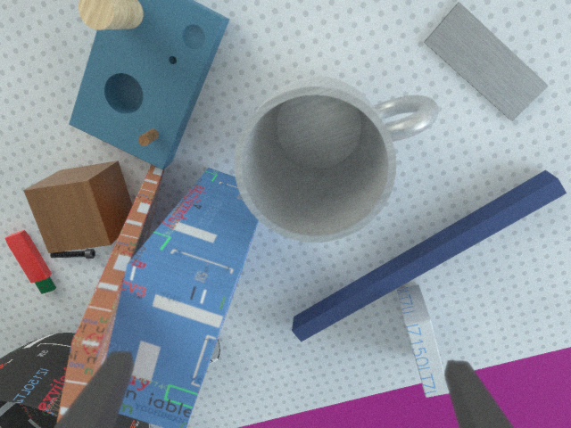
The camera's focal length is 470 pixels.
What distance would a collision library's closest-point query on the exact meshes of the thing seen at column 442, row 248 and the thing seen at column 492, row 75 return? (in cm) 4 centimeters
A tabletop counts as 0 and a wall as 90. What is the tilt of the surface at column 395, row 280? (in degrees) 0°
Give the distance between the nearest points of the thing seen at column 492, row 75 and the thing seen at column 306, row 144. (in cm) 4 centimeters
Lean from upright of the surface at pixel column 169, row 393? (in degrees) 90°
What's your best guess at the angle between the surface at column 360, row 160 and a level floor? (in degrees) 83°
